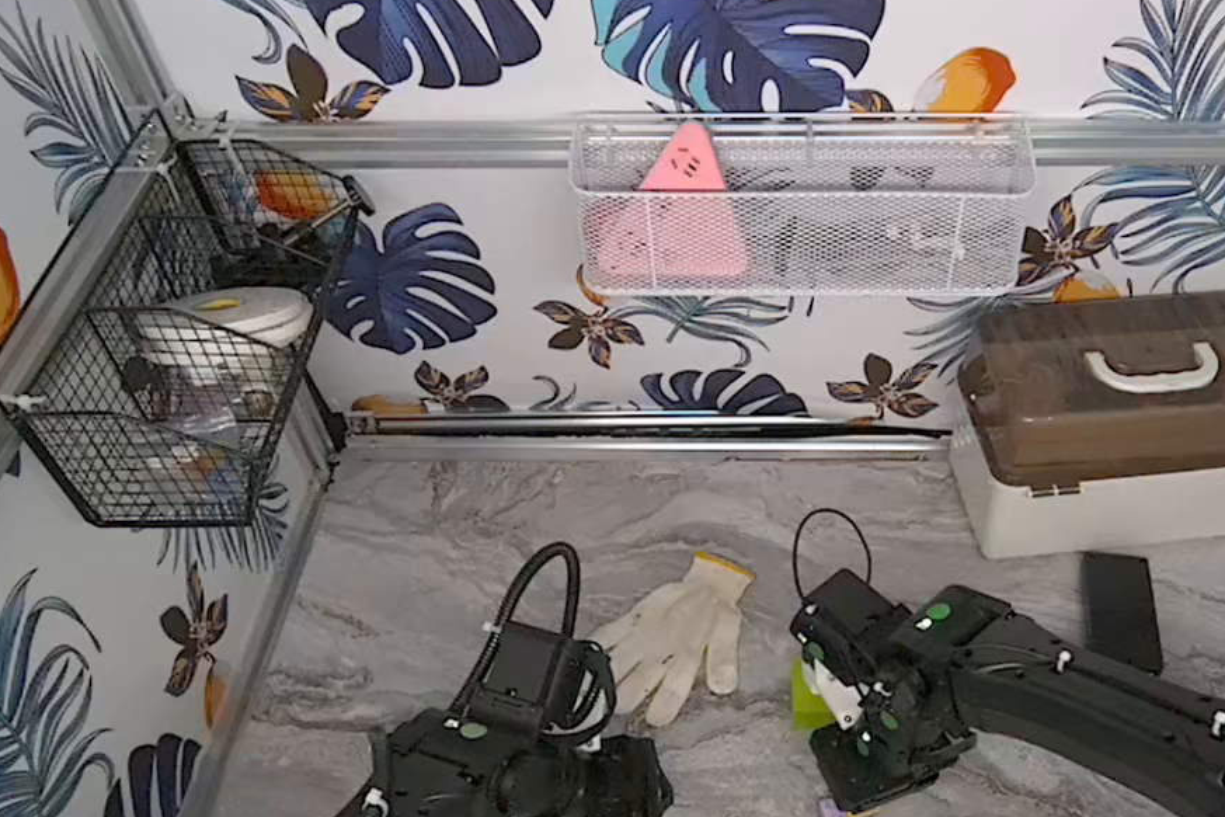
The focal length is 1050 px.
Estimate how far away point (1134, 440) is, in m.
1.010
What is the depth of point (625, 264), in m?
0.919
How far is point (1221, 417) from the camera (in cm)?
100.3
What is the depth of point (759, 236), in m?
0.977
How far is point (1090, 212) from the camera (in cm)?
103.3
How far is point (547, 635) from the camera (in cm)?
69.3
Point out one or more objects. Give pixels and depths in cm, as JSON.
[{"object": "pink triangle object", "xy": [681, 228], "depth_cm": 88.5}, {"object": "black battery box", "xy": [1123, 639], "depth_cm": 105.1}, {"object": "black wire basket", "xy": [160, 360], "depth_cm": 82.5}, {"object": "white knit work glove", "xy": [653, 653], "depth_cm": 105.3}, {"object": "brown lid tool box", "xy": [1138, 416], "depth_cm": 99.7}]
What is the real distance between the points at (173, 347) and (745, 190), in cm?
52.8
